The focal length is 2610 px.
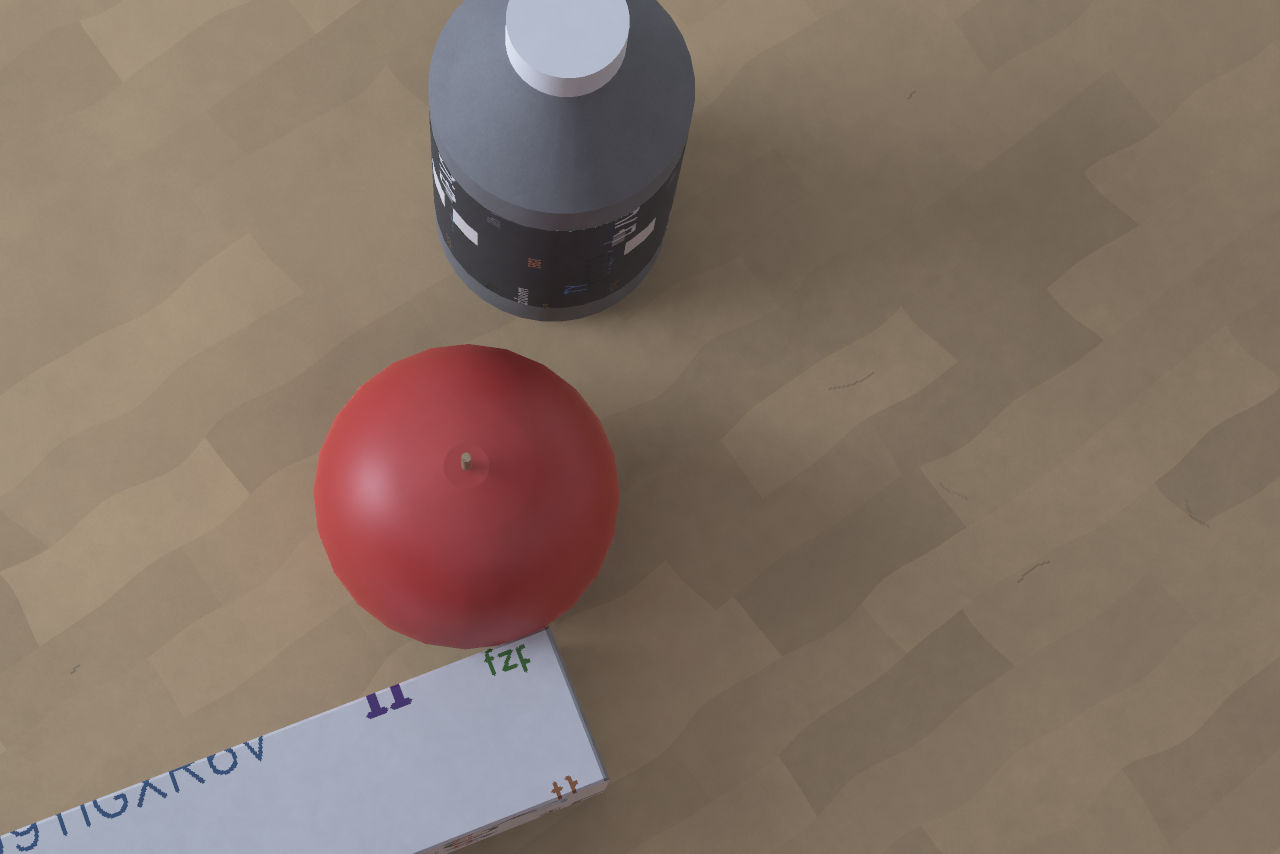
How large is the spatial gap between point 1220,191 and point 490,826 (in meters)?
0.294

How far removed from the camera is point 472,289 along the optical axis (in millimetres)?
767

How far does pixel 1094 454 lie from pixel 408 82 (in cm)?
23.2

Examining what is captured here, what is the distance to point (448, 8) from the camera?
0.789m

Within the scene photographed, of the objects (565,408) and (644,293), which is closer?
(565,408)

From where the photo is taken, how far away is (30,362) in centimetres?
75.7

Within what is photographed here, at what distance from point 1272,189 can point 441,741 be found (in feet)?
0.998

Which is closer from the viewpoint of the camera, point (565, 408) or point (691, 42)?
point (565, 408)

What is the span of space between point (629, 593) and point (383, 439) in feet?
0.337

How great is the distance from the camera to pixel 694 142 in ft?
2.572

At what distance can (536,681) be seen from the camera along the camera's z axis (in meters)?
0.706

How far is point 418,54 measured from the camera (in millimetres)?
785

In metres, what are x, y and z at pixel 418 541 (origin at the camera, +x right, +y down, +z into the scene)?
(-0.058, 0.030, 0.679)

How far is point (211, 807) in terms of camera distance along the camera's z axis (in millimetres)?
694

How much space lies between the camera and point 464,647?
708mm

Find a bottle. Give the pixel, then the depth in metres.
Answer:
(557,148), 0.655 metres

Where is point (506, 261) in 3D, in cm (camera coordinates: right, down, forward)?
(-3.7, -4.5, 71.8)

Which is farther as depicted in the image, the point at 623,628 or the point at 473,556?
the point at 623,628
